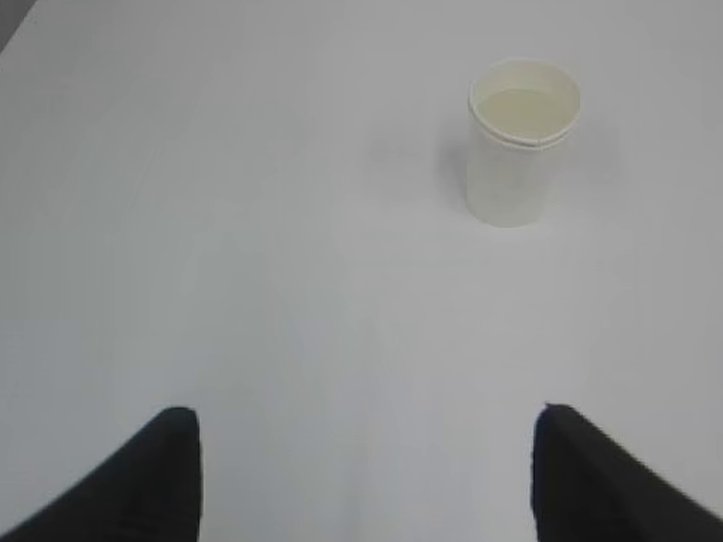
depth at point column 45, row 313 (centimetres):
35.9
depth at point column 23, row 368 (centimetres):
33.7
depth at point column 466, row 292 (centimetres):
36.5
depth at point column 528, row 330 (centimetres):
34.8
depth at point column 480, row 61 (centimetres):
50.0
